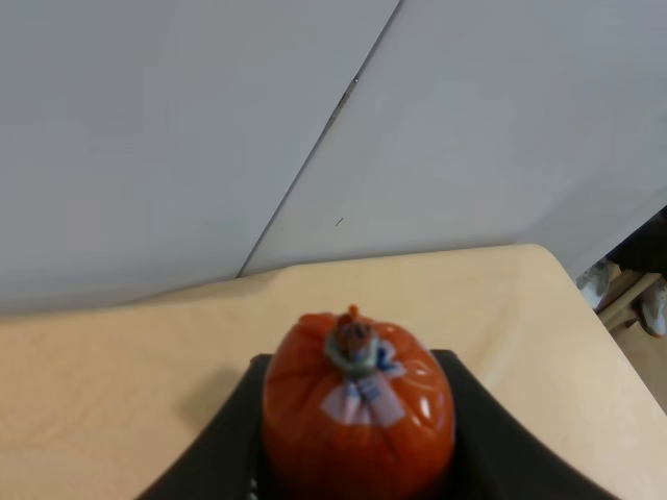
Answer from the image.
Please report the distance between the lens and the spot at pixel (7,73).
Close to 31.4 cm.

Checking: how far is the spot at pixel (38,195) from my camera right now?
The spot at pixel (38,195) sits about 39.3 cm away.

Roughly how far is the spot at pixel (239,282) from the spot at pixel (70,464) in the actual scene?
Around 21.3 cm, point to point.

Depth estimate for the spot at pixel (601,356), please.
It's about 74.2 cm away.

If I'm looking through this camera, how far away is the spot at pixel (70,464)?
It's about 40.1 cm away.

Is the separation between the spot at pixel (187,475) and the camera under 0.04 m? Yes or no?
No

